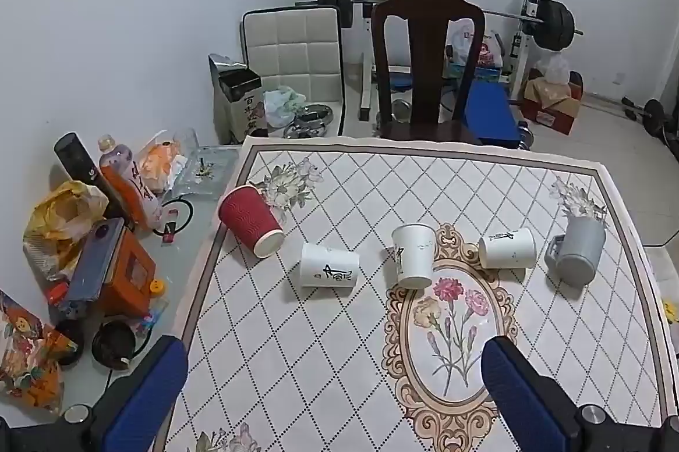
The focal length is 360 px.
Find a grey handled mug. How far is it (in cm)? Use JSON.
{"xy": [577, 248], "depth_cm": 49.8}
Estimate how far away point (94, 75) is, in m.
0.580
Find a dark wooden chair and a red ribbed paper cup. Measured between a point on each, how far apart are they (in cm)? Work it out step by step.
Dark wooden chair: at (426, 66), depth: about 119.9 cm
Red ribbed paper cup: at (250, 220), depth: about 58.8 cm
Gap in the image plane: about 77.5 cm
Depth gap = 119.9 - 58.8 = 61.1 cm
Straight-line distance = sqrt(gap in the image plane^2 + depth gap^2) = sqrt(77.5^2 + 61.1^2) = 98.7 cm
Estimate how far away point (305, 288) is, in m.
0.580
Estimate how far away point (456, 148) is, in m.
0.767
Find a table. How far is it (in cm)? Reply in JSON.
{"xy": [330, 398], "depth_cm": 46.6}
